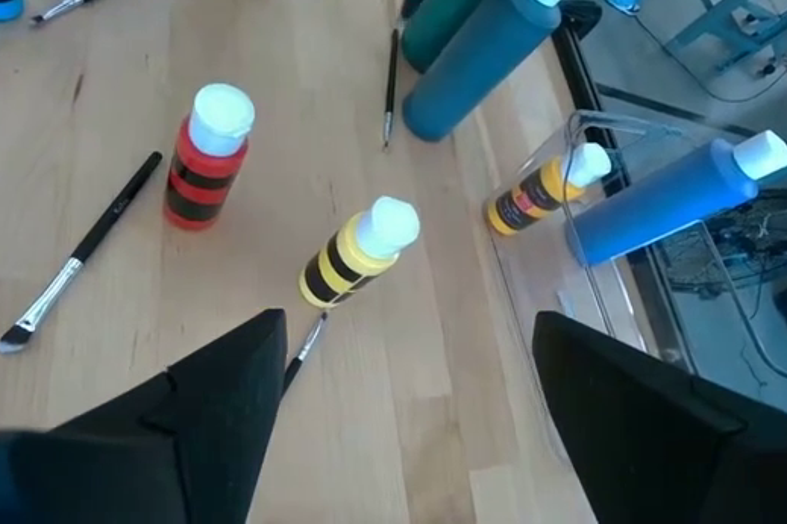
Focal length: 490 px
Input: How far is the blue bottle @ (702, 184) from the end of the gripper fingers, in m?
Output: It measures 0.34 m.
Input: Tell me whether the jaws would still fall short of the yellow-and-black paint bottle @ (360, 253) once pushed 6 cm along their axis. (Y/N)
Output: Y
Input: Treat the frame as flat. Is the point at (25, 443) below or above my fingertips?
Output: In the frame, the point at (25, 443) is below the fingertips.
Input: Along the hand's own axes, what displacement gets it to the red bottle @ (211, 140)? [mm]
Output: In the tool frame, the offset from the fingertips to the red bottle @ (211, 140) is 83 mm to the left, 23 mm up and 131 mm forward.
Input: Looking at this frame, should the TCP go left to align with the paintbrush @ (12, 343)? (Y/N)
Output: Y
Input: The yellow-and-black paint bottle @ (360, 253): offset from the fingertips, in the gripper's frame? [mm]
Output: It's 16 mm to the left, 37 mm down and 141 mm forward.
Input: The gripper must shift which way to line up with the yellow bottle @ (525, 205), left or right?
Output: Right for the yellow bottle @ (525, 205).
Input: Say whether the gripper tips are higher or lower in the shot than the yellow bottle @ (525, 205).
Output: The gripper tips are lower in the shot.
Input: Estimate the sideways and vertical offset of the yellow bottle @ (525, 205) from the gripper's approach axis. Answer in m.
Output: The in-plane displacement from the gripper axis to the yellow bottle @ (525, 205) amounts to 0.11 m to the right and 0.05 m down.
